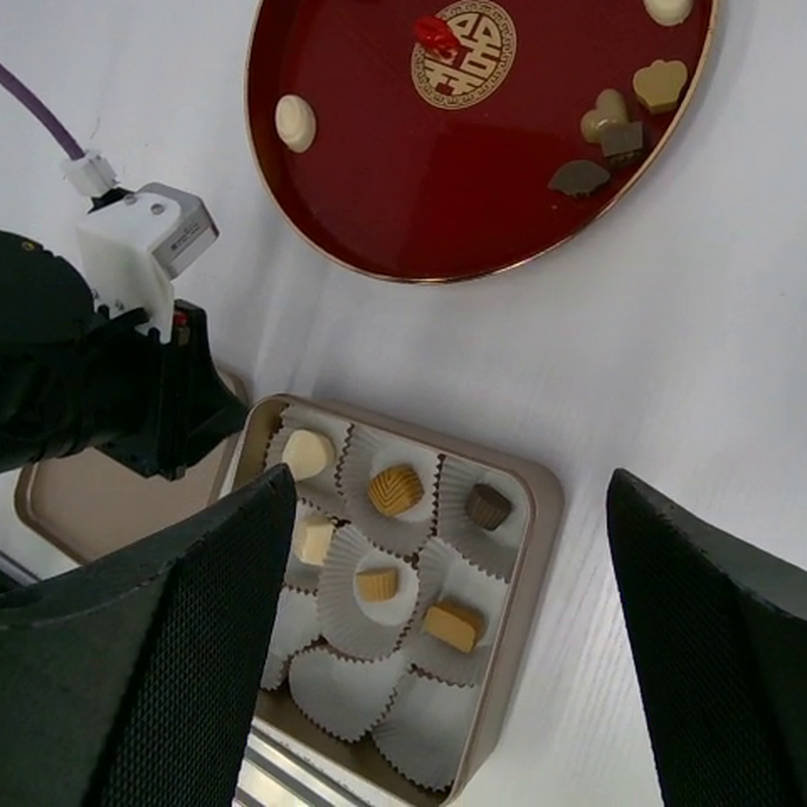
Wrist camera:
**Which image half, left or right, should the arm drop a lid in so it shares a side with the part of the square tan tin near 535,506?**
Right

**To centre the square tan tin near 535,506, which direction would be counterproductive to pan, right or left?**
Left

